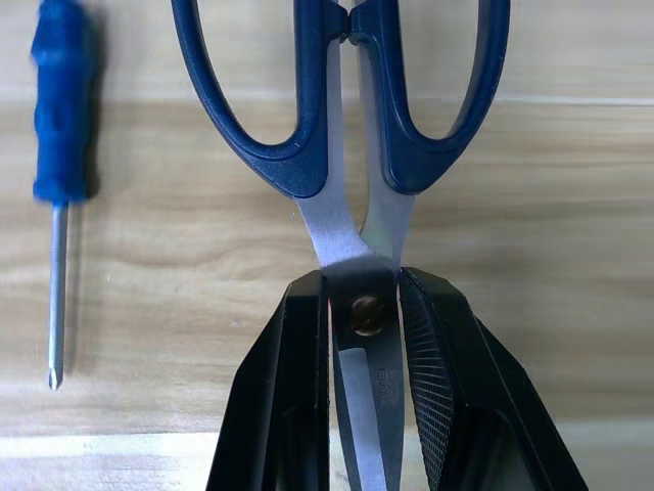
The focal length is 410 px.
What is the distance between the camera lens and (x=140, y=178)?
16.4cm

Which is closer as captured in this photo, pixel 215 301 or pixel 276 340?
pixel 276 340

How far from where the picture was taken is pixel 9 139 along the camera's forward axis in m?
0.164

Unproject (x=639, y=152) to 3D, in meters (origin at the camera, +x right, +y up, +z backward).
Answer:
(0.142, 0.043, -0.179)

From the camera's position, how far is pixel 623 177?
176mm

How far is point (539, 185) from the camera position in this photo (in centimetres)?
17.2

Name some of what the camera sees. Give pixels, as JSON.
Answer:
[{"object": "dark-blue-handled scissors", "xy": [342, 123]}]

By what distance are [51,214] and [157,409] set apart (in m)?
0.089

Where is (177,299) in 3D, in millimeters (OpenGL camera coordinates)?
(-59, -20, -156)

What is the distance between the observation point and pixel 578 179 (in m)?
0.174

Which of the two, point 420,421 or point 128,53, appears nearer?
point 420,421

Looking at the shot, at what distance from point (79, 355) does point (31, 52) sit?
124 millimetres

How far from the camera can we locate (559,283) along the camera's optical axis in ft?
0.538

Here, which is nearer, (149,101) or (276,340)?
(276,340)

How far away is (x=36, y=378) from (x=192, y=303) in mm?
64

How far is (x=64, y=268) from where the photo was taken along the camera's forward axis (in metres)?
0.156

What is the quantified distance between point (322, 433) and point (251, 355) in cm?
1.8

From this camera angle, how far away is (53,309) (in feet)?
0.502
